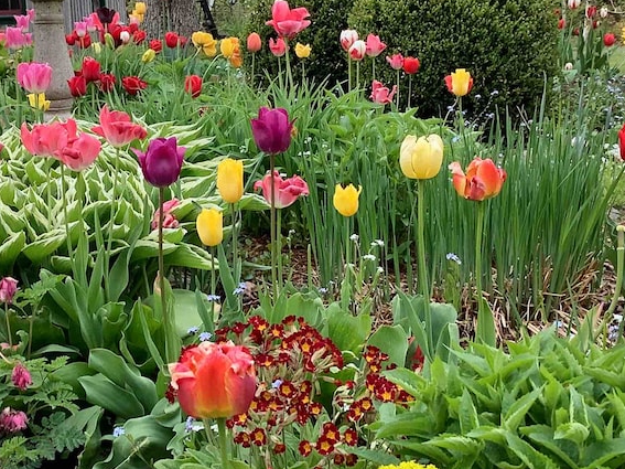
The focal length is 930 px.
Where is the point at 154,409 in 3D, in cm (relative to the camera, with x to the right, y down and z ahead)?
(-41, 45, 237)

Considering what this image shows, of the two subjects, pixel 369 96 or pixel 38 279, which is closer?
pixel 38 279

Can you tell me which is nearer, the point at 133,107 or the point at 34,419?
the point at 34,419

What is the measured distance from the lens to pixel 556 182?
3.24 meters

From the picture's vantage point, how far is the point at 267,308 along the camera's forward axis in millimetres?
2540

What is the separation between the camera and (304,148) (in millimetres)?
4282

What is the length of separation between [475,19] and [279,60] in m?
1.77

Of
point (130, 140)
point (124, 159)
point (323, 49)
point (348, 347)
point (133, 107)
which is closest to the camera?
point (348, 347)

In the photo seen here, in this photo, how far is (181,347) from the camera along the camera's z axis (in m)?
2.45

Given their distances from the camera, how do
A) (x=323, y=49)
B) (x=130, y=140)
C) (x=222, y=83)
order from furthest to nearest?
(x=323, y=49) > (x=222, y=83) > (x=130, y=140)

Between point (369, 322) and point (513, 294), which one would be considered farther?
point (513, 294)

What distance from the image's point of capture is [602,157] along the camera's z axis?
3.59 m

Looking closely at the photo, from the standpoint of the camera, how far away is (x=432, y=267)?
325cm

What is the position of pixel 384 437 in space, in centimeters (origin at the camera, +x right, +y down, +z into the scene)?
(14, 40, 184)

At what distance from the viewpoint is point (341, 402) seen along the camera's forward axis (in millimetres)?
2104

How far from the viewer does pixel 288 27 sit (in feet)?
14.1

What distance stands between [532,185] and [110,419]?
1.60 metres

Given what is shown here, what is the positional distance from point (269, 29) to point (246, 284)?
5.03m

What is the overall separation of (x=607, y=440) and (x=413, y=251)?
217 centimetres

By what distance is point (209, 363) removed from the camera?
1.13 meters

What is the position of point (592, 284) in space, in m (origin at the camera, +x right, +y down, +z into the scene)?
(1.03, 0.18, 3.52)

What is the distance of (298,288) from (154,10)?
7480mm

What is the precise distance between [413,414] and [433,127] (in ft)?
9.60
